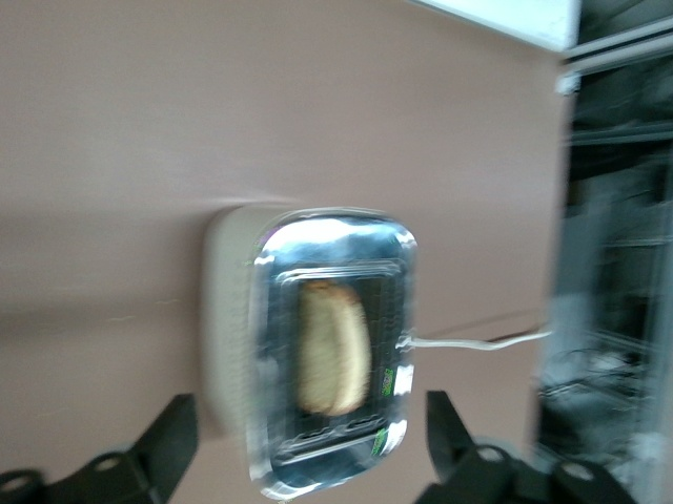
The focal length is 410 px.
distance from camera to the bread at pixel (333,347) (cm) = 31.3
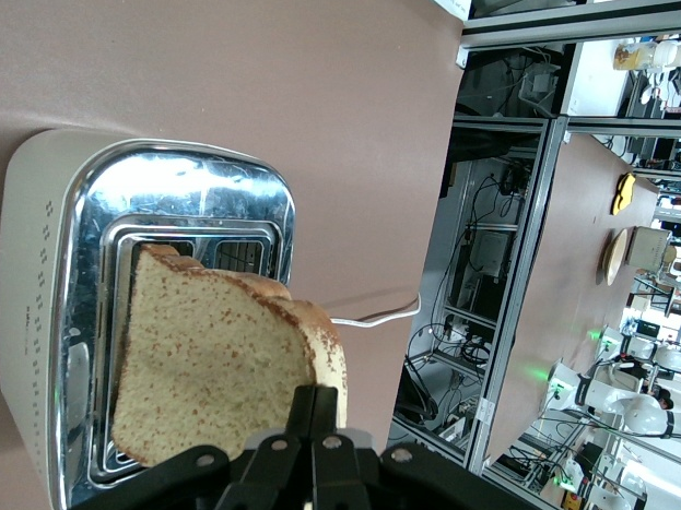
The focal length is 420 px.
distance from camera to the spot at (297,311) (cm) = 16.7
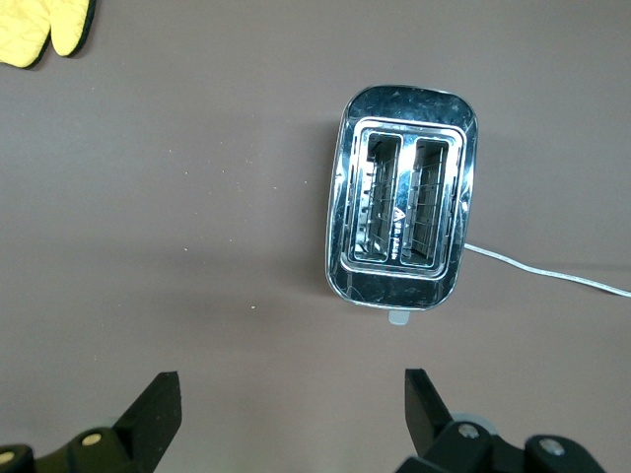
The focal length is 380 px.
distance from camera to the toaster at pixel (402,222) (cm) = 42.4
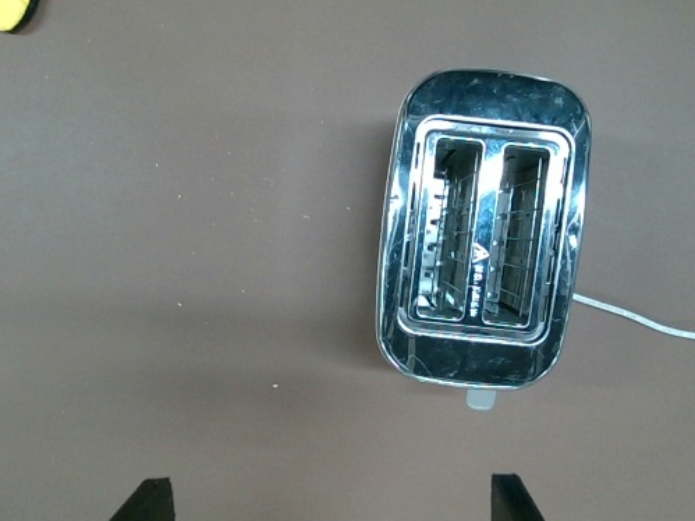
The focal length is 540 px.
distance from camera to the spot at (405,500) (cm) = 61.1
